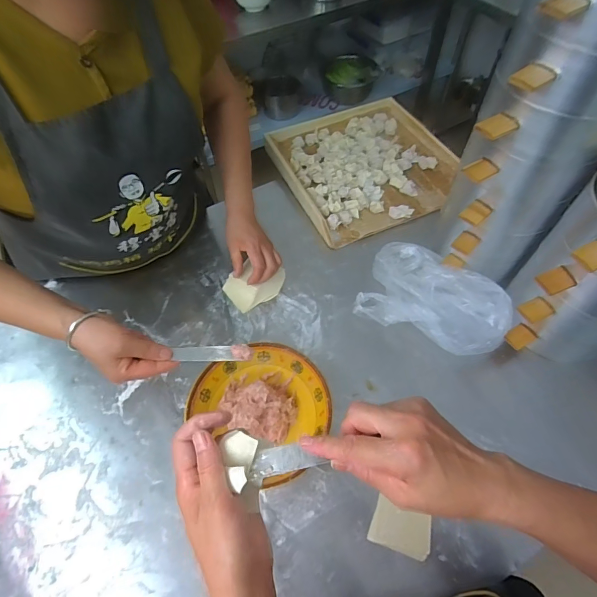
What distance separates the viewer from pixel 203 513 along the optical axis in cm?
27.3

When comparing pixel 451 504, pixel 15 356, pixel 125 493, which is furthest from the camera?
pixel 15 356

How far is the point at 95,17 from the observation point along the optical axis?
1.434 feet

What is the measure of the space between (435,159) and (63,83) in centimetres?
73.3

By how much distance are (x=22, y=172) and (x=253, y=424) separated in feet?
1.391

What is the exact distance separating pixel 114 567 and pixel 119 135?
562 mm

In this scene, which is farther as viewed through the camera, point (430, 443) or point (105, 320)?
point (105, 320)

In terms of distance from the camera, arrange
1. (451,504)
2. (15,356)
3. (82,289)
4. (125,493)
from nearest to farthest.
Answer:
(451,504) → (125,493) → (15,356) → (82,289)

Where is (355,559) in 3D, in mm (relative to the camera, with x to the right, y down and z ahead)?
(75, 341, 500)

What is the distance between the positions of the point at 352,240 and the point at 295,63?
1.486 m

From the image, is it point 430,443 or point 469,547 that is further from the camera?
point 469,547

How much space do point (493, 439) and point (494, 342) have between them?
0.266 meters

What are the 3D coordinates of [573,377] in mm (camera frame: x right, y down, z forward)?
(469, 135, 653)

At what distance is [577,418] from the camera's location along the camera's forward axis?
668 mm

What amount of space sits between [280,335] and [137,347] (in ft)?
0.868

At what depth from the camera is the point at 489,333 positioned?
24.10 inches

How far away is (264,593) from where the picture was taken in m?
0.276

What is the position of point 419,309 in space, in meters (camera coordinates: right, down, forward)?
(0.204, 0.019, 0.646)

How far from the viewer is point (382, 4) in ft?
5.253

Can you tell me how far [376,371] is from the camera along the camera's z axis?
716 mm

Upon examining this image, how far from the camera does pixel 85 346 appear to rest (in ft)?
1.487

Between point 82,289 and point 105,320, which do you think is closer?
point 105,320

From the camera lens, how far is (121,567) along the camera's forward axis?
19.70 inches
